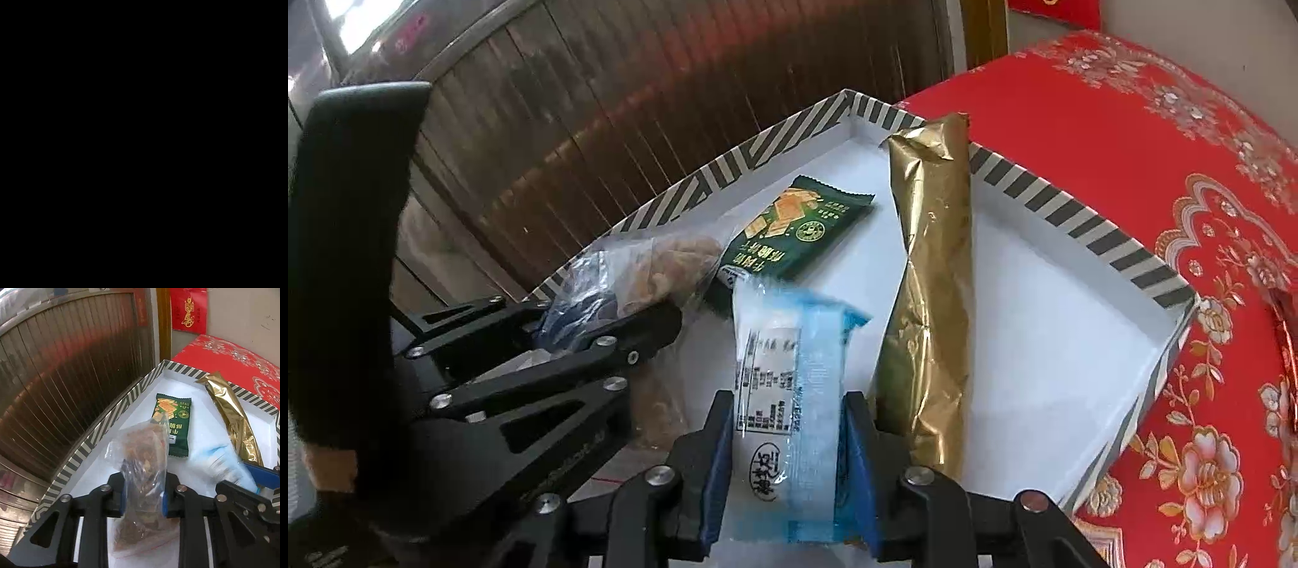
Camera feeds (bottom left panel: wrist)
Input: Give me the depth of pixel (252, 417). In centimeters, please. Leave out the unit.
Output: 16.0
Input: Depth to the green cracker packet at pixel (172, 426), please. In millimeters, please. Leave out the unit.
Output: 154
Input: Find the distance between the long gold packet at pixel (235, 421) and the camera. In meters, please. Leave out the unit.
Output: 0.124
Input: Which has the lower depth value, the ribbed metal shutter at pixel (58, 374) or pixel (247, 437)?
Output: pixel (247, 437)
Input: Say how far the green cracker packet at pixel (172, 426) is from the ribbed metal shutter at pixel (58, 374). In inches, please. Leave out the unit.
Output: 11.6
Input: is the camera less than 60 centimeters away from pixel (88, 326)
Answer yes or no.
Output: yes
